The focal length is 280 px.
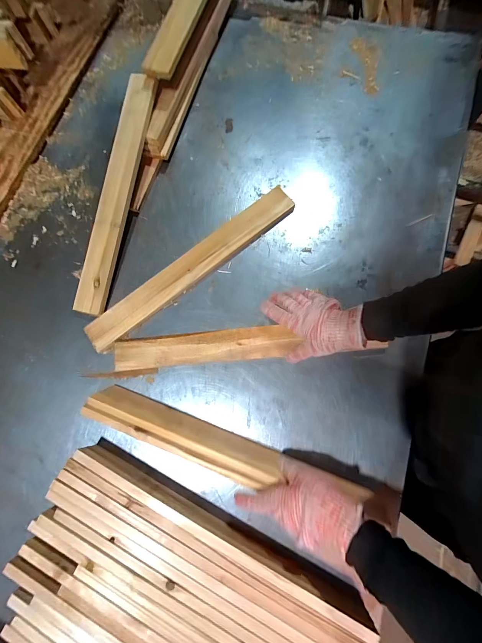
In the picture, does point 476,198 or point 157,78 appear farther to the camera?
point 476,198

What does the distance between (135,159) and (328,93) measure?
0.499m

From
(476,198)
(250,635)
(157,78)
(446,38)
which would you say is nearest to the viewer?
(250,635)

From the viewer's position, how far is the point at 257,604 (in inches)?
14.97

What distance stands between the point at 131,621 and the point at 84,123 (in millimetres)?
972

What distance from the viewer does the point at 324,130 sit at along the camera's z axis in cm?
64.9

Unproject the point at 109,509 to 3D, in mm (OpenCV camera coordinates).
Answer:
(-200, 285, 418)

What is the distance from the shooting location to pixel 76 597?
393 mm

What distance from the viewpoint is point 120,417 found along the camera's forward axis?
0.451 metres

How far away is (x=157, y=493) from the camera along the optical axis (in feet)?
1.423

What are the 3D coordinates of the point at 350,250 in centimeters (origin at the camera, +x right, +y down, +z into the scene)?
(22.5, -14.7, 56.7)

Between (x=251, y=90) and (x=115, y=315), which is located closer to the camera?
(x=115, y=315)

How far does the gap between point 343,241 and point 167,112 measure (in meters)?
0.474

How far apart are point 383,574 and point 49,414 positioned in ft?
1.854

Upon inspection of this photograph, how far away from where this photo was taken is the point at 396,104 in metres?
0.653

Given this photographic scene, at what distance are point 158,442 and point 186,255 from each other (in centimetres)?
34.5

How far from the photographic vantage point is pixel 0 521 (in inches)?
18.66

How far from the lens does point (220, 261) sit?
56.4cm

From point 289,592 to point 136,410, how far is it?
0.339 m

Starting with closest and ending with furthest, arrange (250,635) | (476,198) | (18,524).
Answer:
(250,635) < (18,524) < (476,198)

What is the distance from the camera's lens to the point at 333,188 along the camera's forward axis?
599 millimetres

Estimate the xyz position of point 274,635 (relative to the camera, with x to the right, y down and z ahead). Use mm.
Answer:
(45, 423, 372)

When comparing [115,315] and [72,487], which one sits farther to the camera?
[115,315]
